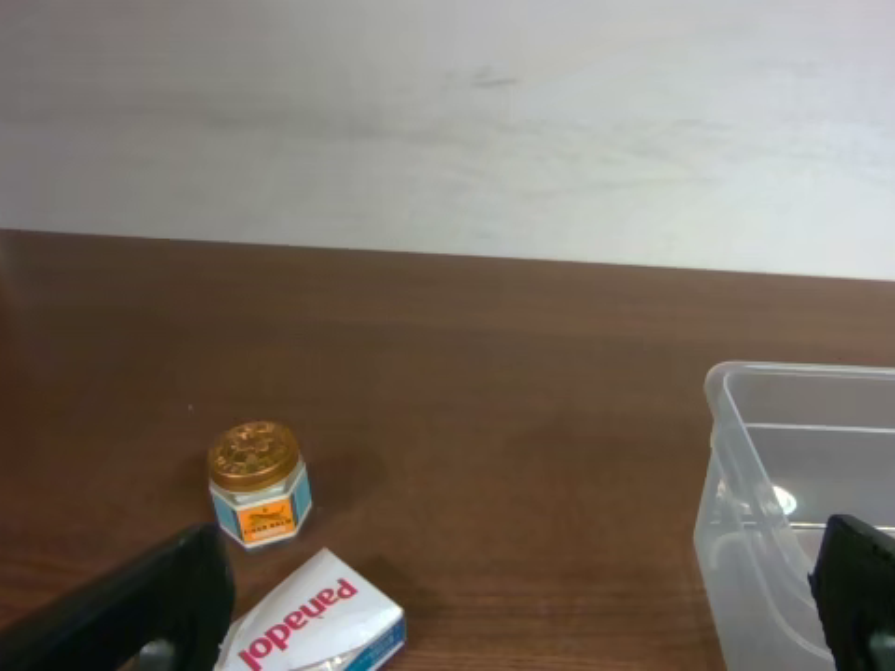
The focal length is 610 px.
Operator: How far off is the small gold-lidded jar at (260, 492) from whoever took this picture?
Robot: ~0.272 metres.
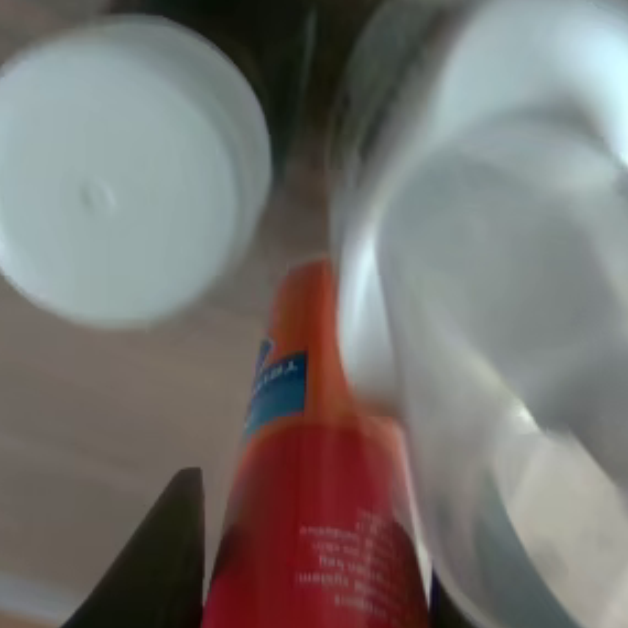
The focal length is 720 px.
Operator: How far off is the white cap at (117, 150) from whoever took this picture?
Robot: ~0.068 metres.
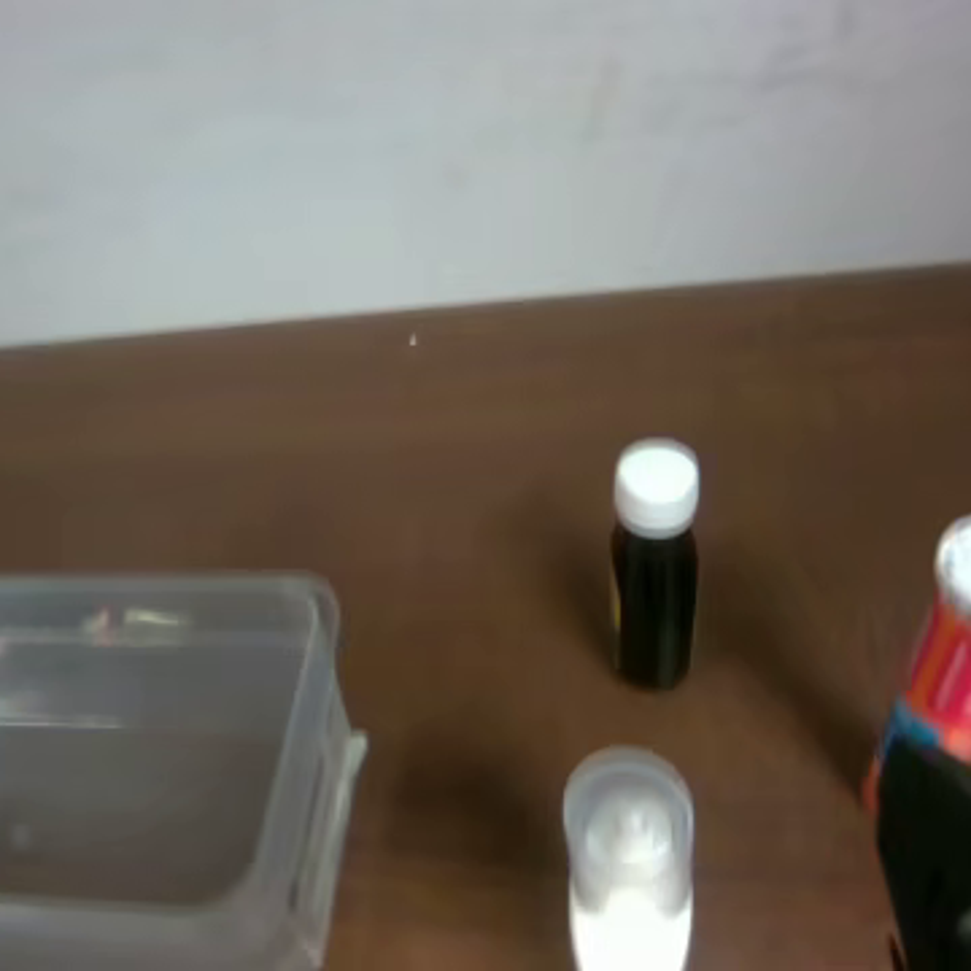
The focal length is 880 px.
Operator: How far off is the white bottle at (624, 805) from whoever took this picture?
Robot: ~0.203 metres.
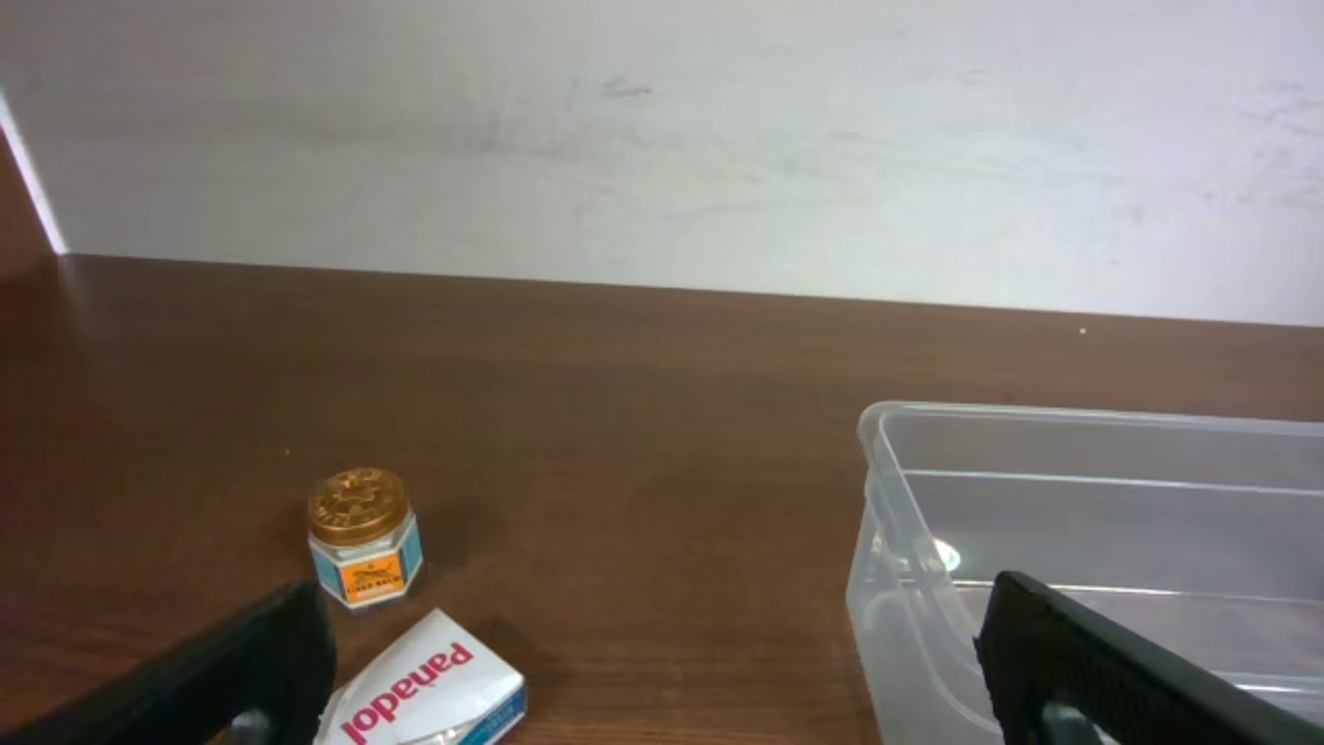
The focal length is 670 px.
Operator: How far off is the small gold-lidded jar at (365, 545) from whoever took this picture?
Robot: ~0.272 metres.
